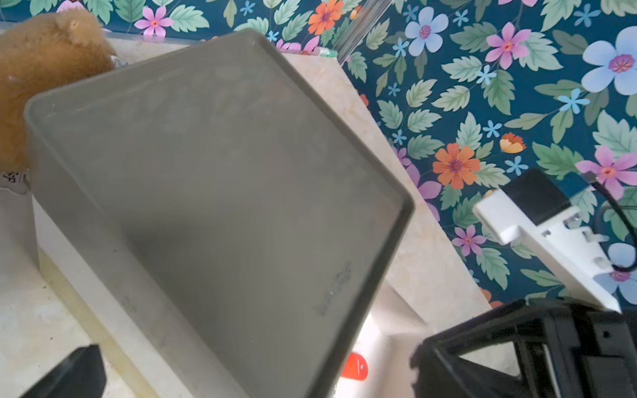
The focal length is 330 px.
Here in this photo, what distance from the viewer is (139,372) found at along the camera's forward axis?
0.24 m

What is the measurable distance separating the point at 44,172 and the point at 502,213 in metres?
0.27

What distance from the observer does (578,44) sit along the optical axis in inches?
23.10

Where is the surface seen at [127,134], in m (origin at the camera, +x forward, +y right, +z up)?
(0.167, -0.106, 0.034)

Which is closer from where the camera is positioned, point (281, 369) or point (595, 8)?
point (281, 369)

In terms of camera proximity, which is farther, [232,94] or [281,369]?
[232,94]

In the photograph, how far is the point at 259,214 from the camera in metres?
0.20

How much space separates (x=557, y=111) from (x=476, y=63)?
15.5 cm

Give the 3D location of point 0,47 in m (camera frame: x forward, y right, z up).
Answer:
(0.228, -0.264, 0.119)

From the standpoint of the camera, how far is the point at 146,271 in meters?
0.14

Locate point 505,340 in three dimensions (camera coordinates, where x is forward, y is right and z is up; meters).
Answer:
(0.222, 0.107, -0.077)

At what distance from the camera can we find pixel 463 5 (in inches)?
26.58

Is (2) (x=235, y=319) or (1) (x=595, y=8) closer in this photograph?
(2) (x=235, y=319)

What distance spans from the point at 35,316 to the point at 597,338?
1.309 ft

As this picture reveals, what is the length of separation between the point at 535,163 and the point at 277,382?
0.66 meters

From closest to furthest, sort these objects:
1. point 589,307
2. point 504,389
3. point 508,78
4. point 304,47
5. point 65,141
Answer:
point 65,141, point 589,307, point 504,389, point 508,78, point 304,47

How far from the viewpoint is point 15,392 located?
239 mm

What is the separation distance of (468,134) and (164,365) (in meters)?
0.69

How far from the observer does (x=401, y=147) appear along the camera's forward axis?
2.682 ft

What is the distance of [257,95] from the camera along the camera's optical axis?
0.24 meters

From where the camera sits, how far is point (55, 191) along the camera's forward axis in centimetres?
15.5

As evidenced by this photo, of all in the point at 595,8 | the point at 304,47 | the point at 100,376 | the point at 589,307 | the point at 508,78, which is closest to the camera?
the point at 100,376

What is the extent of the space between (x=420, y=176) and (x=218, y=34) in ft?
1.74
